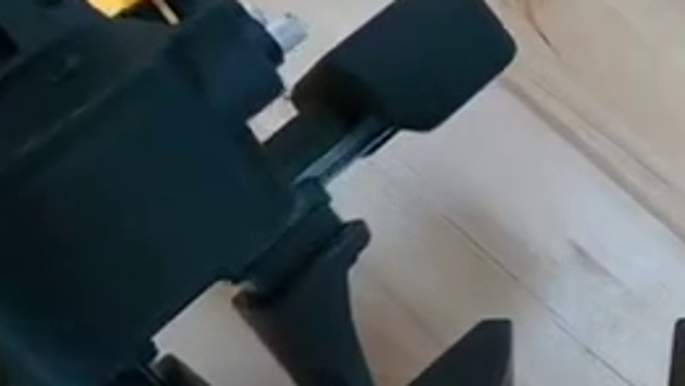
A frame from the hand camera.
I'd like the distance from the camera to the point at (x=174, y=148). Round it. 5 inches
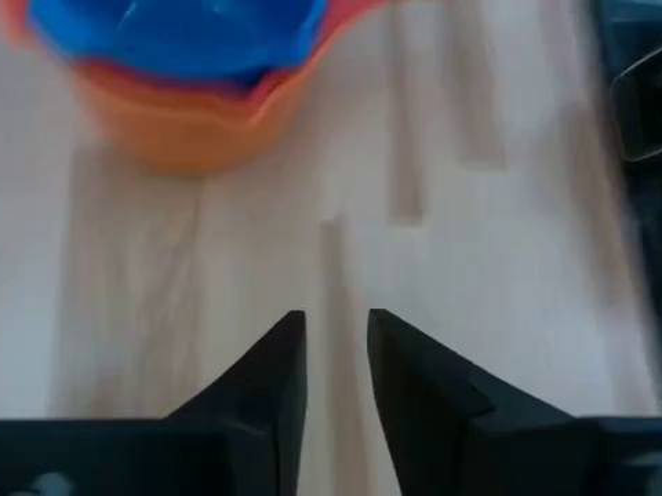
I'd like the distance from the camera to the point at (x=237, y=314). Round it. 6 inches
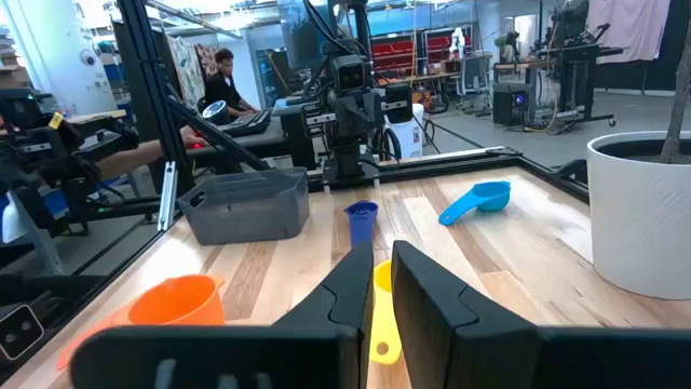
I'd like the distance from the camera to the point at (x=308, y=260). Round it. 20 inches
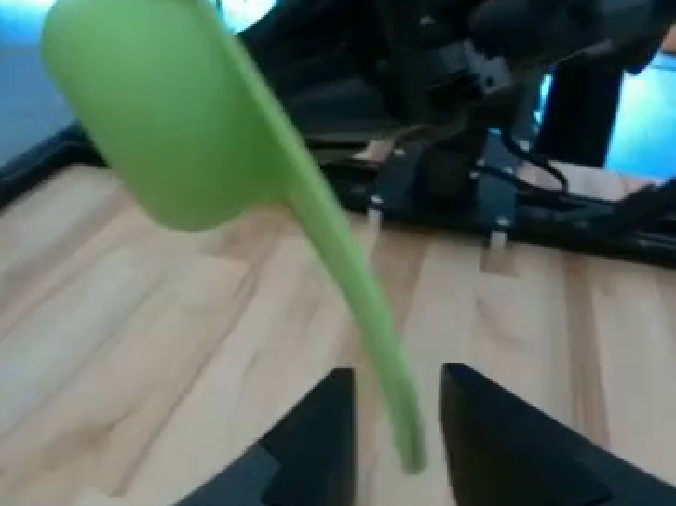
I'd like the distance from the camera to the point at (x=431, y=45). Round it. 7 inches
